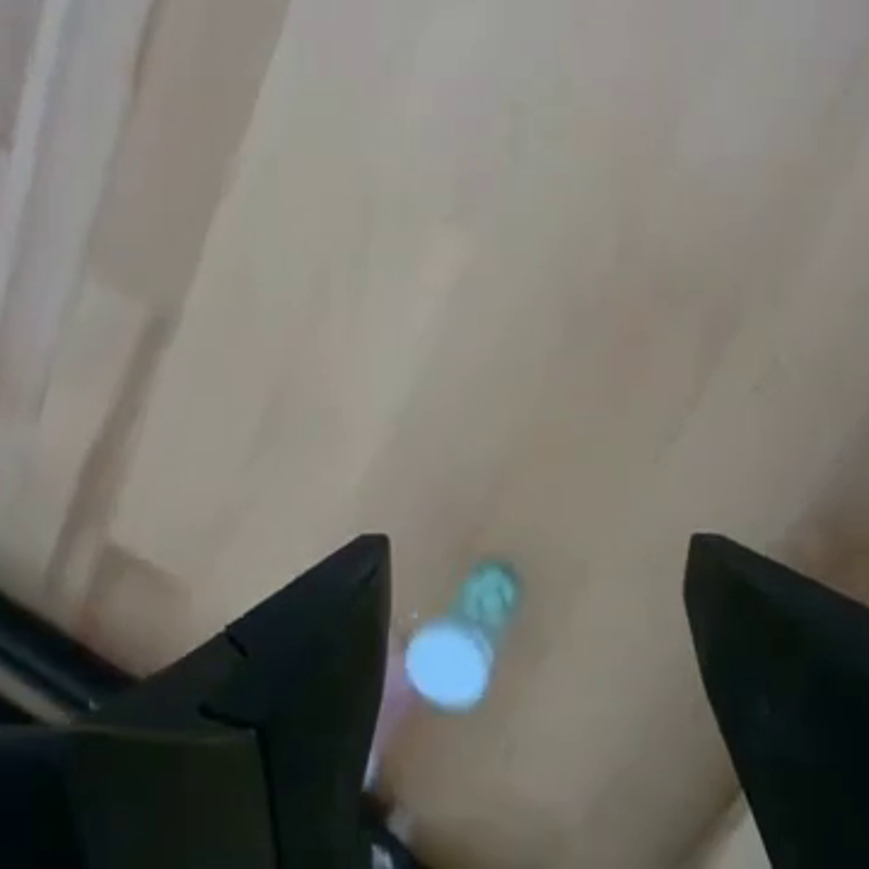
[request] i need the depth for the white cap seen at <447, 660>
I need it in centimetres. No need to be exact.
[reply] Around 24 cm
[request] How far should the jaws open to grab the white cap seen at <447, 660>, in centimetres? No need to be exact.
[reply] Around 3 cm
